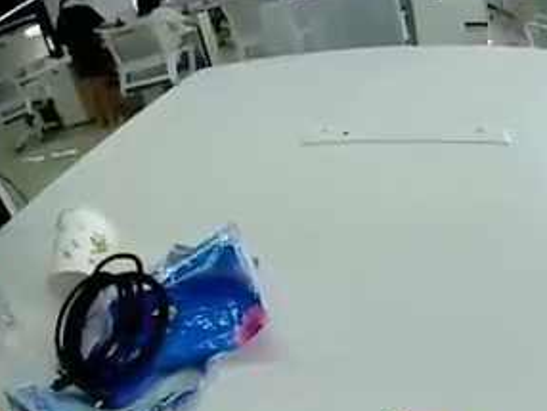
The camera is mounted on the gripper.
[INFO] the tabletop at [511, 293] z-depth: 278 millimeters
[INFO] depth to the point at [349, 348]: 270 millimeters
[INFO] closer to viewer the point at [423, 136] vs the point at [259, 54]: the point at [423, 136]
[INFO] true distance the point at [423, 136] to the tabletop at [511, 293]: 295 millimeters
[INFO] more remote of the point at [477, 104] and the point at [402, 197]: the point at [477, 104]
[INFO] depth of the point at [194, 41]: 3271 millimeters
